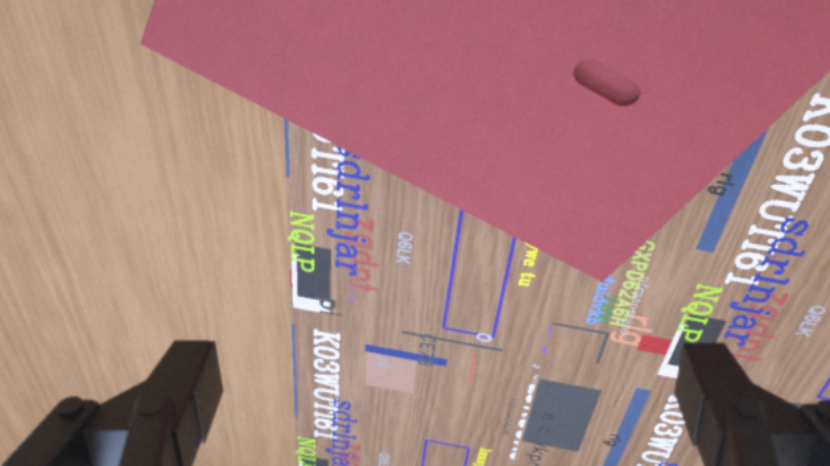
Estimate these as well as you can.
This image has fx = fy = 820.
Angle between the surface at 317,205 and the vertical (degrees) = 90
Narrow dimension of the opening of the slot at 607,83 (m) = 0.011
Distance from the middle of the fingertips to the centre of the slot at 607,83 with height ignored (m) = 0.035
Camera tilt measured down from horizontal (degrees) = 46
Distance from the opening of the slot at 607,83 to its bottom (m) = 0.003
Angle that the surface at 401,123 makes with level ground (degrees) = 0
